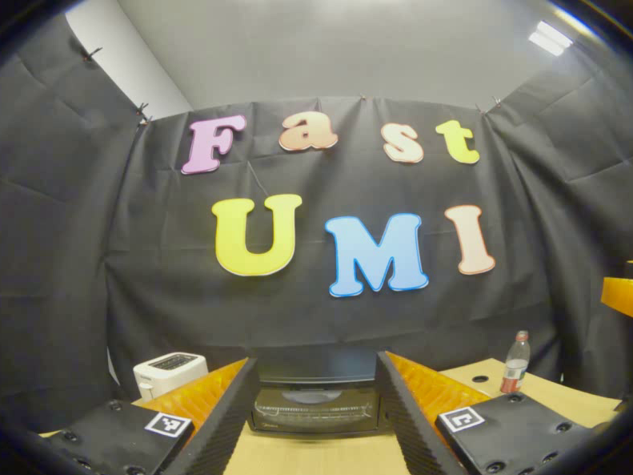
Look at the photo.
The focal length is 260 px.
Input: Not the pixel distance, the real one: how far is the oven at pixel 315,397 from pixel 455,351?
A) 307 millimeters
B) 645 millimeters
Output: B
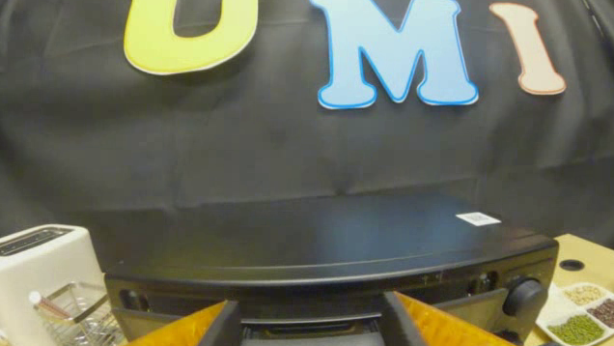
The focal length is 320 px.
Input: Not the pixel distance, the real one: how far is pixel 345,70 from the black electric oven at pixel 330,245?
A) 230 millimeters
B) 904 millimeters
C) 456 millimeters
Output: C
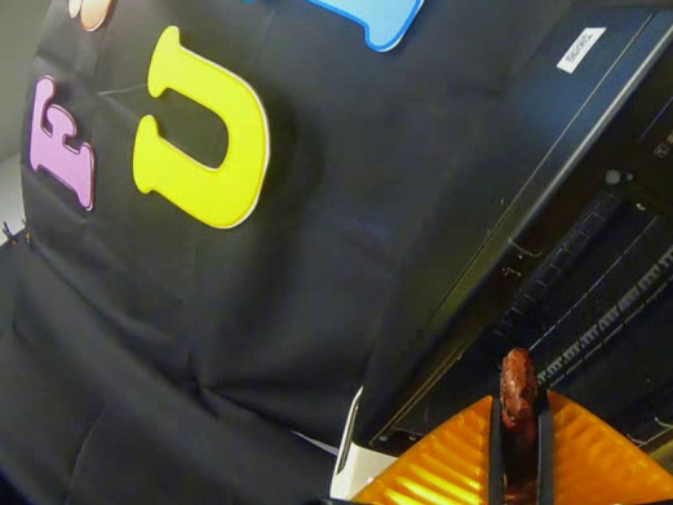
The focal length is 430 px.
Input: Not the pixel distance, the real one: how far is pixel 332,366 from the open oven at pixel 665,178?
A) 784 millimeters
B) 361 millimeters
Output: A
